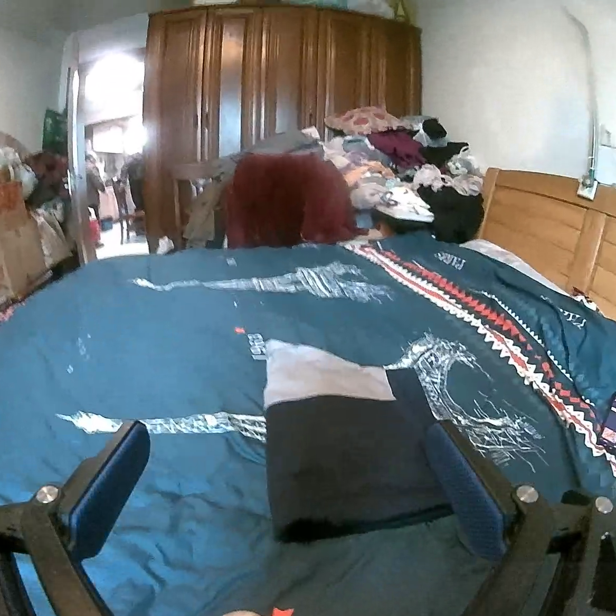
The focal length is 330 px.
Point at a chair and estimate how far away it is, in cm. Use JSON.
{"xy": [285, 201], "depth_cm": 143.4}
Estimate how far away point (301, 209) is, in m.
1.45
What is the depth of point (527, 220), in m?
1.01
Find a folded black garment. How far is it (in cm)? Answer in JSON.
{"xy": [343, 460], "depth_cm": 39.4}
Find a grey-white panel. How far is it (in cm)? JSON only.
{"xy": [322, 378], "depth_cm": 51.8}
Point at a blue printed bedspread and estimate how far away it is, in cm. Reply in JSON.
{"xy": [164, 338], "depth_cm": 65.3}
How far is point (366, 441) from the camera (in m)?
0.42
